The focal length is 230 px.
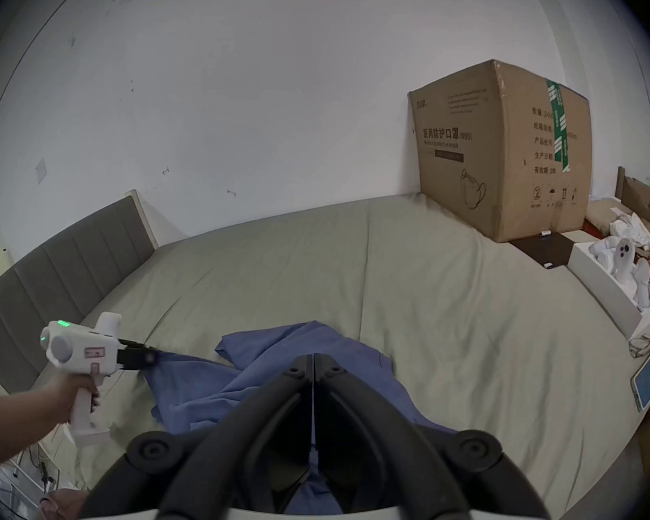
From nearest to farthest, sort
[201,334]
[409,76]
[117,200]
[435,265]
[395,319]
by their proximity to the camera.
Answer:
1. [395,319]
2. [201,334]
3. [435,265]
4. [409,76]
5. [117,200]

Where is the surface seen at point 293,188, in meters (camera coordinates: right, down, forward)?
(-0.148, -0.336, 1.033)

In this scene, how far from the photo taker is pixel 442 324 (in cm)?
34.1

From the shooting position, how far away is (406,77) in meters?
0.79

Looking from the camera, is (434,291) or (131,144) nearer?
(434,291)

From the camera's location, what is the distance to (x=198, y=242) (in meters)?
0.96

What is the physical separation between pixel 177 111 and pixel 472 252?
4.354 feet

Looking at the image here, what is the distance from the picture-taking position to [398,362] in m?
0.30

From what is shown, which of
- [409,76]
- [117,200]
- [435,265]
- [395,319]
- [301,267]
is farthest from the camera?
[117,200]

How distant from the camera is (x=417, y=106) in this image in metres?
0.80

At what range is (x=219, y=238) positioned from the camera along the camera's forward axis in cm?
93.9

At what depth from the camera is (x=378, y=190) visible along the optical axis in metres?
1.05

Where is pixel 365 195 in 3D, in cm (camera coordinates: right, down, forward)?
(19.8, -30.9, 105.8)

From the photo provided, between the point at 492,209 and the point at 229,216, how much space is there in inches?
43.82

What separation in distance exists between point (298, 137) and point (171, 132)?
0.65 metres

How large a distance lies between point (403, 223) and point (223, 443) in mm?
758

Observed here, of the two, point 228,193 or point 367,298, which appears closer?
point 367,298

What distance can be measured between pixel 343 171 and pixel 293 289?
0.71 m

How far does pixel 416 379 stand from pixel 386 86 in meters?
1.10

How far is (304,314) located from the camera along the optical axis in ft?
1.40

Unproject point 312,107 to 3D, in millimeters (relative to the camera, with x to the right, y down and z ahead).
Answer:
(-44, -672, 858)

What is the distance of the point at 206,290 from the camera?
563 mm

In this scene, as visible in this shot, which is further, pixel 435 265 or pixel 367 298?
pixel 435 265
